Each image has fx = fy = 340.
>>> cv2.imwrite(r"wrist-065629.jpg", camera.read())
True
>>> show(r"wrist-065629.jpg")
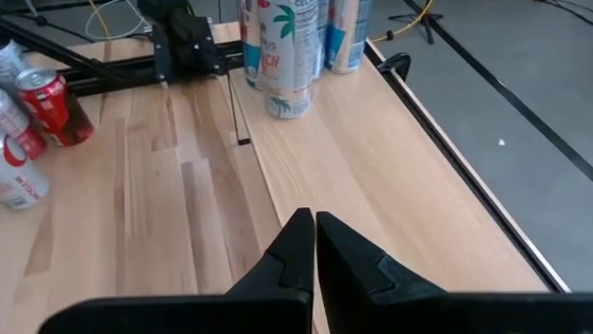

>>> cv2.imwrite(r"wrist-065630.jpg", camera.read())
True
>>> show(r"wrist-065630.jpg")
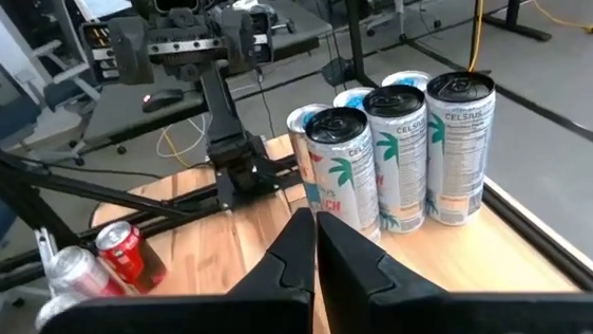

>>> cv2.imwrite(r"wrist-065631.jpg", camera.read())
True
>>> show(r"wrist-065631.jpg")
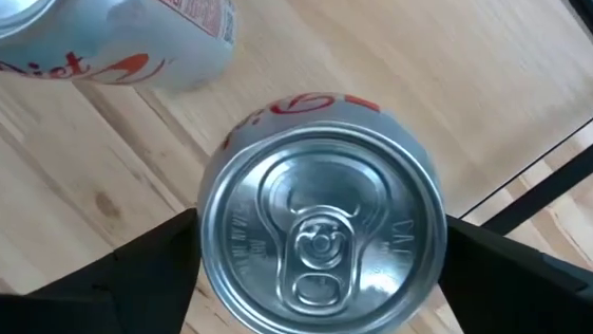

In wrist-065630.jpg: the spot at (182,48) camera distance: 345 millimetres.
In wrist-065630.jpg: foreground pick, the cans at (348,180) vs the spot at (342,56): The cans at (348,180).
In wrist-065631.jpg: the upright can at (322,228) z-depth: 91 millimetres.
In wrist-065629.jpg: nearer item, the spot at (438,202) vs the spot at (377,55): The spot at (438,202).
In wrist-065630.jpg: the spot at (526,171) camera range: 1652 millimetres.
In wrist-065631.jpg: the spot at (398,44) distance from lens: 323 millimetres.
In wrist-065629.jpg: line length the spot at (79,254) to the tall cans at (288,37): 394 millimetres.
